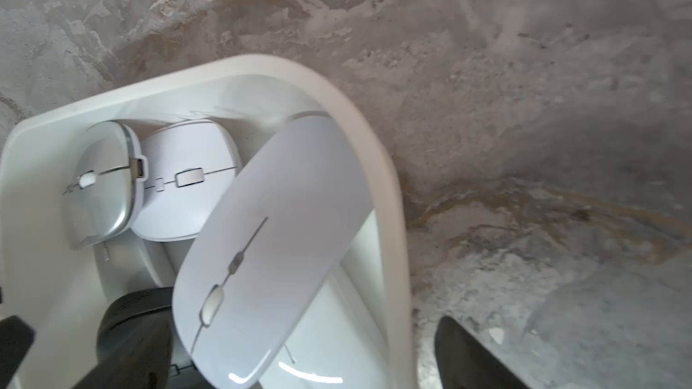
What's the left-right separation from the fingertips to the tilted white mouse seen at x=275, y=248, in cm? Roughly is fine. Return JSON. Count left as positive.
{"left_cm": 1}
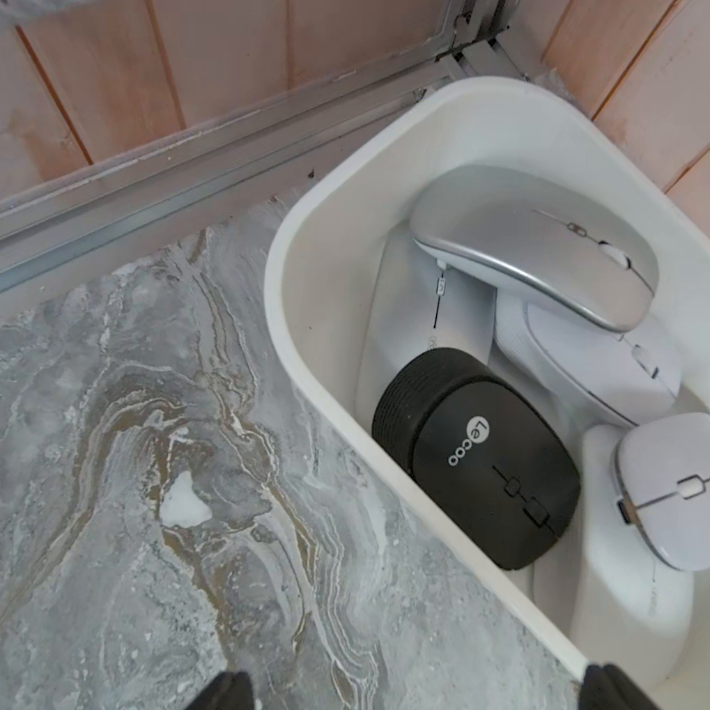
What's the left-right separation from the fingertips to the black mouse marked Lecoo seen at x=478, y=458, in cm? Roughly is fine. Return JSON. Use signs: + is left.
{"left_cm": -2}
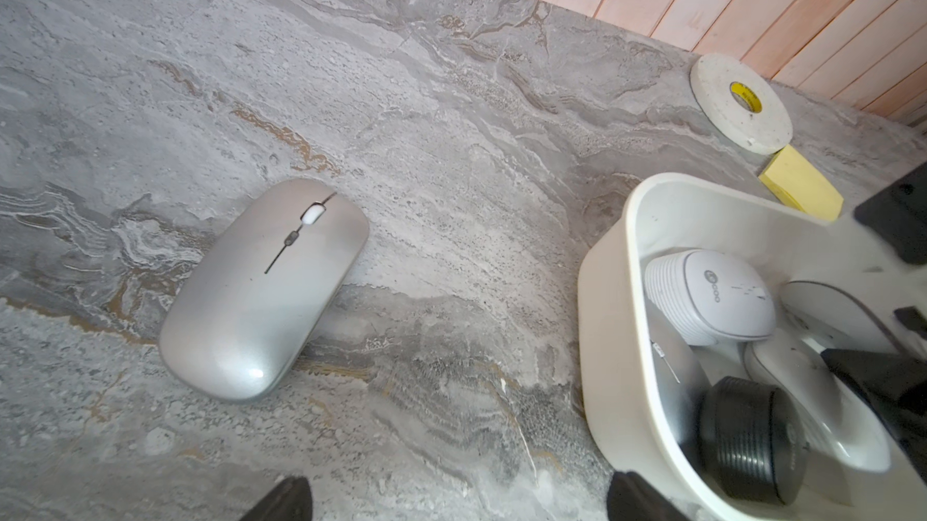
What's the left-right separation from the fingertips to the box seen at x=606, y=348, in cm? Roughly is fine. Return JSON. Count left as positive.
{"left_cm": -7}
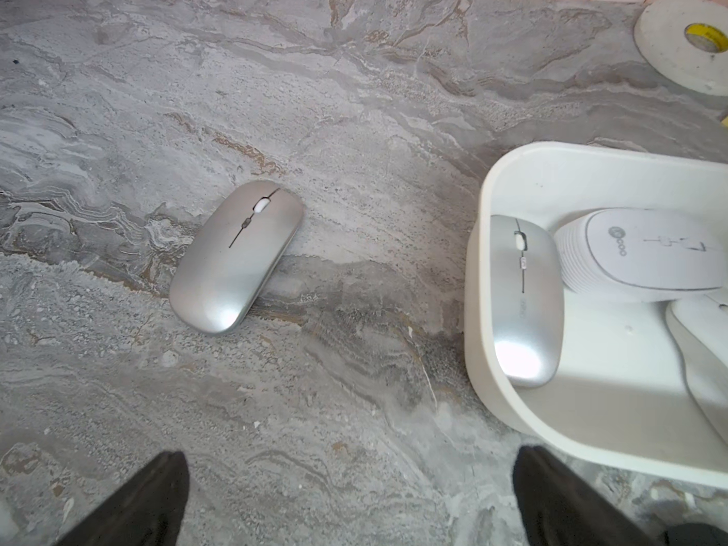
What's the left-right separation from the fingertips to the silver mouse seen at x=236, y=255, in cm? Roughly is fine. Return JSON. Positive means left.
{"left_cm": 7}
